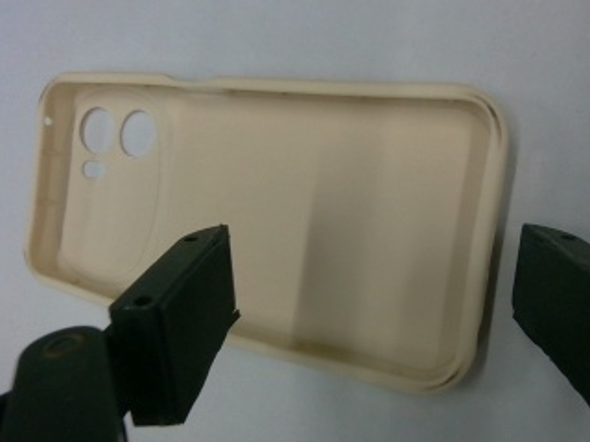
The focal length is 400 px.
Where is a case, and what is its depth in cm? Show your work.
Position in the image: (321, 221)
Opposite edges: (256, 347), (277, 81)
Size in the image = sqrt((277 - 256)^2 + (347 - 81)^2) = 267 px
Actual size: about 8.8 cm
Depth = focal length * actual size / size in the image = 400 * 8.8 / 267 = 13.2 cm
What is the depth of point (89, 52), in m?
0.165
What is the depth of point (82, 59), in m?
0.167
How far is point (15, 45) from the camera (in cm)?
18.1
